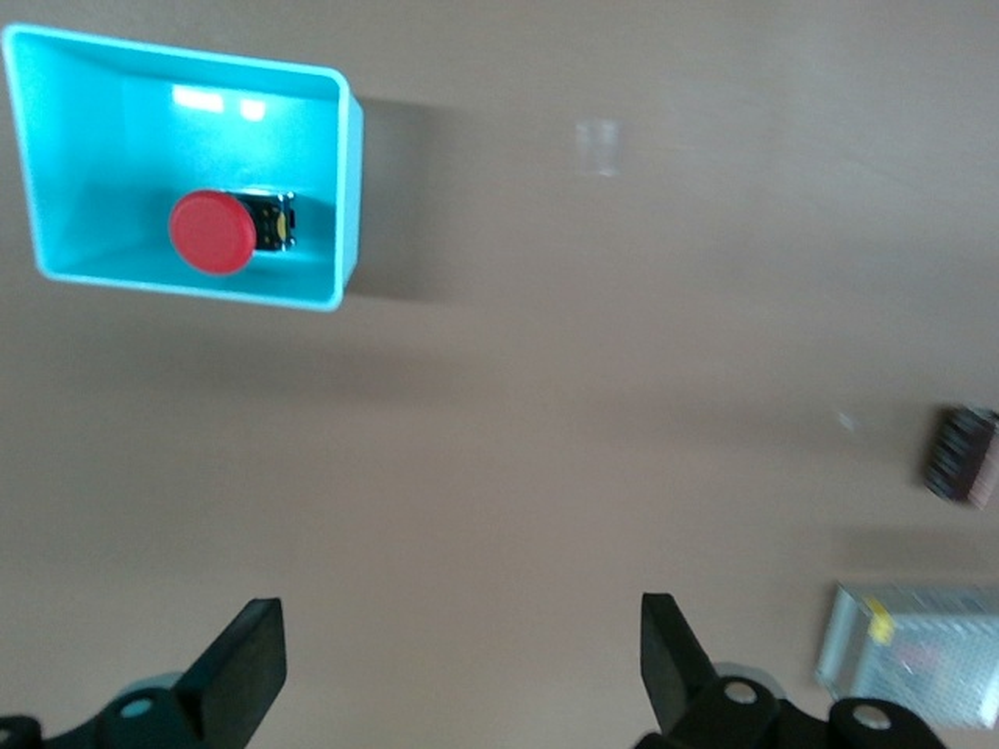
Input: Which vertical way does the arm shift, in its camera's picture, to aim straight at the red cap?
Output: up
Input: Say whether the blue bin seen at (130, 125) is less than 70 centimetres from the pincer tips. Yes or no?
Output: yes
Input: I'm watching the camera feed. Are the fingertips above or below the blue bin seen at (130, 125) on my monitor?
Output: below
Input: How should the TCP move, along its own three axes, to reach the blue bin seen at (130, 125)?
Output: 19.7 centimetres left, 18.8 centimetres up and 18.4 centimetres forward
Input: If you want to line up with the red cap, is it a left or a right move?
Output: left
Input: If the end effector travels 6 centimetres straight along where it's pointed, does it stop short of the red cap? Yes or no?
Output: yes
